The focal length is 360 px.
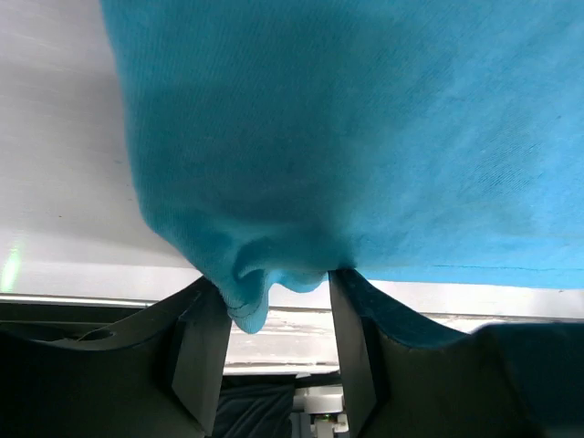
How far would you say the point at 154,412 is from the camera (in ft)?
0.224

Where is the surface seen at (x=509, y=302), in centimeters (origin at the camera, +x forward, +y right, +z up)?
(23.5, 14.3, -5.2)

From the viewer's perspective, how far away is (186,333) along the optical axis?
3.27 inches

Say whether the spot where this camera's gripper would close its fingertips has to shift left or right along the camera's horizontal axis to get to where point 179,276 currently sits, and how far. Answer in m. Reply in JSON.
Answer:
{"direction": "left", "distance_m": 0.045}

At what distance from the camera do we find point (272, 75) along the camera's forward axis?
0.062 meters

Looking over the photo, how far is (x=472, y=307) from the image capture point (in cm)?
24.2

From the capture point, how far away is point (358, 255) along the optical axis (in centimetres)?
13.6

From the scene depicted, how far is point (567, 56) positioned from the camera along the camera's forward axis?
0.063 metres

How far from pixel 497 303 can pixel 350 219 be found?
180mm

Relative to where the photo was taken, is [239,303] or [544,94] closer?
[544,94]

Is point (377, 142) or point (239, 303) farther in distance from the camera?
point (239, 303)

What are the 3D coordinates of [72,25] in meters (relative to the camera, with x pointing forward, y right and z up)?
(0.051, -0.032, 0.029)

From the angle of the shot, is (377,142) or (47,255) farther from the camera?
(47,255)

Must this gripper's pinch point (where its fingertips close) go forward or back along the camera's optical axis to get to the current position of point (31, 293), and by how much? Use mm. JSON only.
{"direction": "forward", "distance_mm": 22}

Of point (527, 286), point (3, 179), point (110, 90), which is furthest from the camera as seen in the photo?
point (527, 286)

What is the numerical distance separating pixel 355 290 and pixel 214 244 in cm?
4.5

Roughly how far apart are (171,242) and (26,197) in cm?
3.9

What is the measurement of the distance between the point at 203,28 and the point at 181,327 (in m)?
0.060

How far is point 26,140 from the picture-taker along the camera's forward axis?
71 mm

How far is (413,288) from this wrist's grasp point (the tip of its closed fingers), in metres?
0.084

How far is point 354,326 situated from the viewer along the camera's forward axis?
86 millimetres

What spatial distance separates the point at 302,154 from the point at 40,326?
204 mm

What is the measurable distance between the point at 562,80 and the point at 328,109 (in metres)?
0.045

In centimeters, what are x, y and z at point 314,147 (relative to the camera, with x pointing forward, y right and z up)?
(7.9, 0.4, 1.7)

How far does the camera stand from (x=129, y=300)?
192 mm

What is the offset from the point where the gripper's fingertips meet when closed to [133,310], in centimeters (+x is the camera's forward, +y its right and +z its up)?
(5.8, -8.8, -3.4)

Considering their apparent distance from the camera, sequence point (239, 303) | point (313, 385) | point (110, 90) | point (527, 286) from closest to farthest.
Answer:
point (110, 90) → point (239, 303) → point (527, 286) → point (313, 385)
